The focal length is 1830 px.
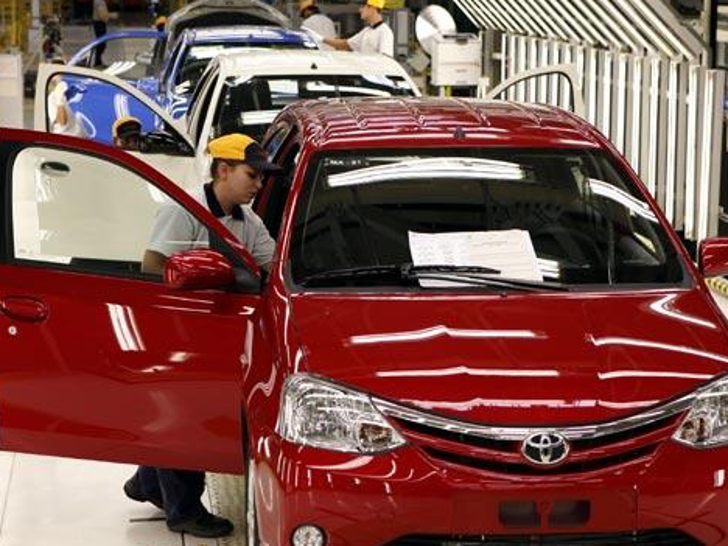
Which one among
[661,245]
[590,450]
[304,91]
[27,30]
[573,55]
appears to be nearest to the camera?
[590,450]

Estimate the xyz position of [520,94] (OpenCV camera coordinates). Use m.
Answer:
(1.85, -2.12, 21.77)

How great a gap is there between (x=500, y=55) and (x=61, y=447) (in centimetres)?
1718

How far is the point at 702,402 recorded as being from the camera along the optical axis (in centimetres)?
525

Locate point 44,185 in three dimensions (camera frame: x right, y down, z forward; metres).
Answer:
(-2.86, -0.78, 16.41)

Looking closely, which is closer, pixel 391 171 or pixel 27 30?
pixel 391 171

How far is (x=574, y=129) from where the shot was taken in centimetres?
650

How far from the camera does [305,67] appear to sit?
38.6ft

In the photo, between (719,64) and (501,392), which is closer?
(501,392)

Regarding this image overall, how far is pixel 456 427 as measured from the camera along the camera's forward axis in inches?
199

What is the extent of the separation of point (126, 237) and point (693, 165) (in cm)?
444

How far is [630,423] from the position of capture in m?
5.11

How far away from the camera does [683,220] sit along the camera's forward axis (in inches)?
559

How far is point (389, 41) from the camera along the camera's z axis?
17.1m

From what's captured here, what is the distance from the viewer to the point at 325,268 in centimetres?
592

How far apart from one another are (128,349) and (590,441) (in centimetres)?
179

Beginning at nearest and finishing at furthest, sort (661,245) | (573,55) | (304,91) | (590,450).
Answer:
1. (590,450)
2. (661,245)
3. (304,91)
4. (573,55)

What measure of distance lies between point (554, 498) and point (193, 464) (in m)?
1.61

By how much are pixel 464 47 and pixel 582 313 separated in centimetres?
1460

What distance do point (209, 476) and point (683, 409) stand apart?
296cm

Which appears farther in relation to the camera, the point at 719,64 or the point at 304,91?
the point at 719,64

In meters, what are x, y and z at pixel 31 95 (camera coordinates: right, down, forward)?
(-5.42, -2.90, 29.94)

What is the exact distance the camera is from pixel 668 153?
14.3m
